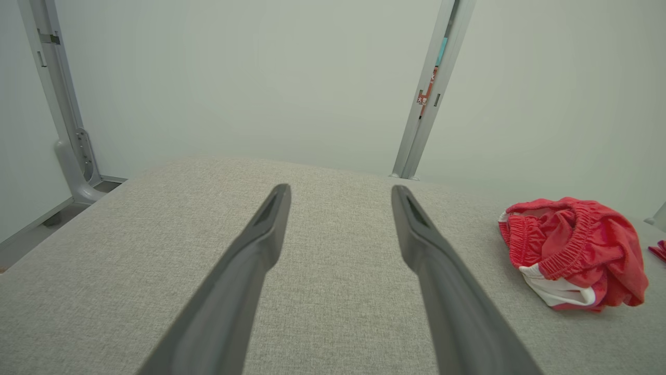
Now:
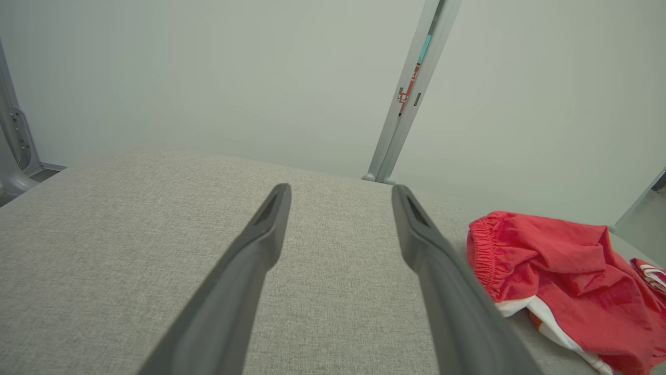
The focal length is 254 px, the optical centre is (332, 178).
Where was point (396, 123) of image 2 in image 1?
[418, 124]
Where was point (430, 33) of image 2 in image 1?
[446, 36]
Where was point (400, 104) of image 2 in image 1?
[420, 106]
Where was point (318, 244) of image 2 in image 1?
[353, 226]
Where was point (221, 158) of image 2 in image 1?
[263, 161]
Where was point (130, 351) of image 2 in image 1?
hidden
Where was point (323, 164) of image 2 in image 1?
[349, 167]
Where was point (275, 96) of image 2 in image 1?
[304, 105]
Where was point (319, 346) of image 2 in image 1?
[360, 301]
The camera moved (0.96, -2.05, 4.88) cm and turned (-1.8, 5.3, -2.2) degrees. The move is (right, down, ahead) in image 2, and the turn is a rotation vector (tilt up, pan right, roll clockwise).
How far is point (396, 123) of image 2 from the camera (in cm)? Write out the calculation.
Same point in image 1: (418, 124)
Lens distortion: small
Without the rotation = (418, 124) rotated by (1.8, -5.3, 2.2) degrees = (395, 120)
Parallax in y = 120 - 123 = -3 px, too small to triangulate
Depth: about 70.9 cm
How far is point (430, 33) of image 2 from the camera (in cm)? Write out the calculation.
Same point in image 1: (446, 36)
Lens distortion: small
Without the rotation = (446, 36) rotated by (1.8, -5.3, 2.2) degrees = (426, 35)
Parallax in x = 426 - 430 = -4 px, too small to triangulate
Depth: about 60.6 cm
